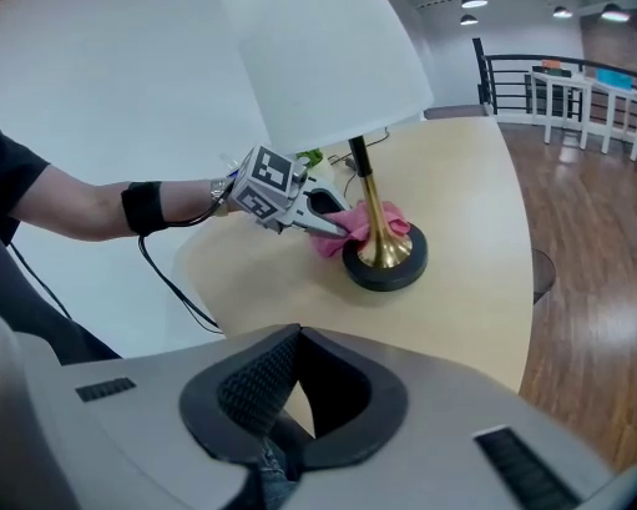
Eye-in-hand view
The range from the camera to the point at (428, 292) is 9.3 inches.
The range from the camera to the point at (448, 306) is 8.4 inches.
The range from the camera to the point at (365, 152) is 7.0 inches.
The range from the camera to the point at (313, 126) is 4.2 inches.
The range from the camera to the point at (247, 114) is 30.2 inches.
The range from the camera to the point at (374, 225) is 9.6 inches.
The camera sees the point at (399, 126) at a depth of 27.1 inches.
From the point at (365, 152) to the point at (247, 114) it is 37.4 inches.
